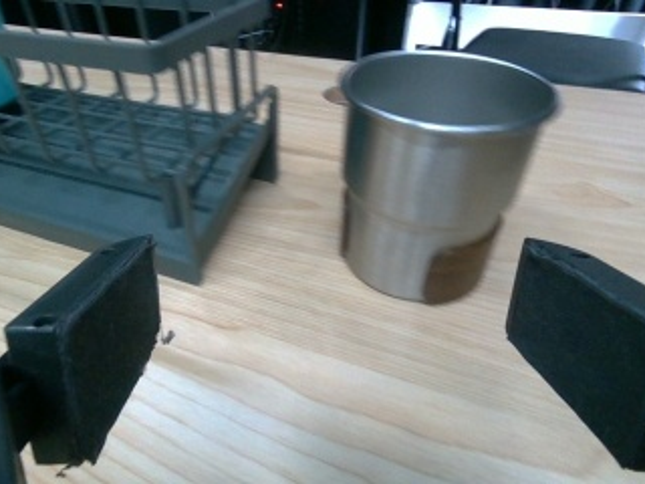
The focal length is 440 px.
Compute the depth of the steel cup located at <442, 172> in camera coordinates.
Answer: 14.7 cm.
depth from camera for the surface at <248, 374>
Answer: 16.3 cm.
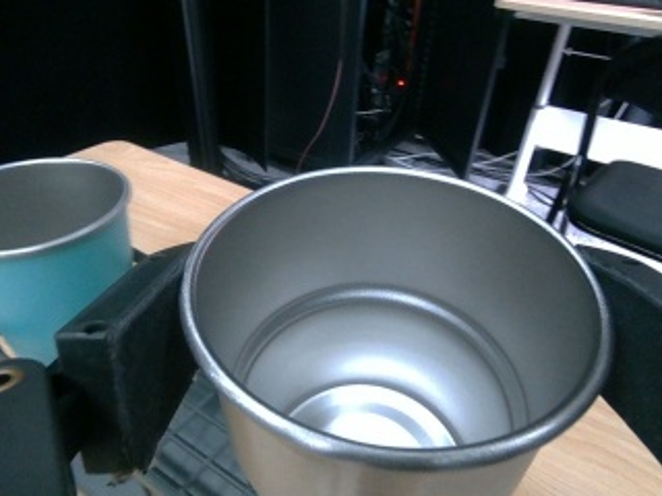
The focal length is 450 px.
Compute the depth of the bare steel cup located at <398, 342> in camera coordinates.
Answer: 13.3 cm.
depth from camera for the surface at <77, 40>
Answer: 121.7 cm.
